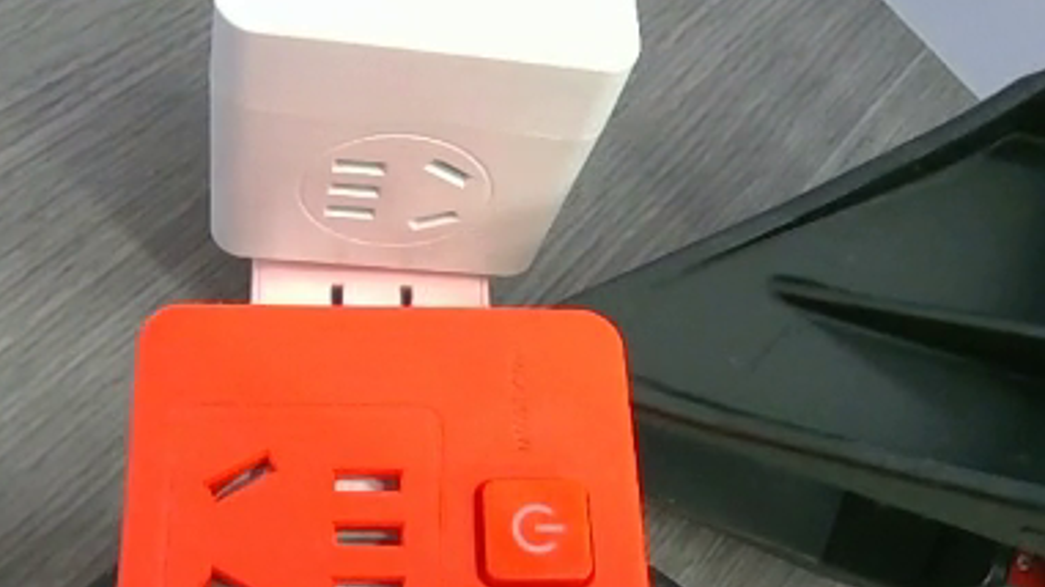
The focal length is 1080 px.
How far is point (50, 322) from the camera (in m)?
0.206
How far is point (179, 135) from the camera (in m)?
0.231
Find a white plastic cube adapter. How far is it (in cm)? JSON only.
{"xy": [429, 15], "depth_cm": 14.1}
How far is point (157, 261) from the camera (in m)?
0.218
